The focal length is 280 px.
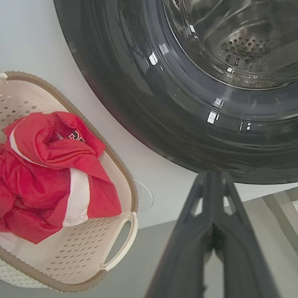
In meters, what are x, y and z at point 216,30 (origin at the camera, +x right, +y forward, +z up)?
(0.092, 0.368, 0.165)

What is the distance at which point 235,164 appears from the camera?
0.409 m

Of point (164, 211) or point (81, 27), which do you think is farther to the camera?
point (164, 211)

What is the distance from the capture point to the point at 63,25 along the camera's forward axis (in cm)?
36.7

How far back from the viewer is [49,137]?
0.436 meters

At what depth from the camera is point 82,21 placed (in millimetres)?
354

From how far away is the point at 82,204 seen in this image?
454mm

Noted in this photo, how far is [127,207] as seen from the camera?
50.9 cm

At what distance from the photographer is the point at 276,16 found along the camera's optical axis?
325 mm

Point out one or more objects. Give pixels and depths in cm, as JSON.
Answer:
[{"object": "perforated steel drum", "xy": [247, 49], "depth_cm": 36.7}]

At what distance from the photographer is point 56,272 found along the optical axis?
0.463 meters

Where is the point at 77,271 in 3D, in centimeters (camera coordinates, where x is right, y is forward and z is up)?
(-10.2, 44.8, -18.0)

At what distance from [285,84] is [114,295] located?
51.6 cm

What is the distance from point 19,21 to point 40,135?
0.171 m

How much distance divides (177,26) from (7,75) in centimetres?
24.0

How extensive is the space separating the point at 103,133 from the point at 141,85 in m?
0.150

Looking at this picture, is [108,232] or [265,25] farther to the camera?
[108,232]
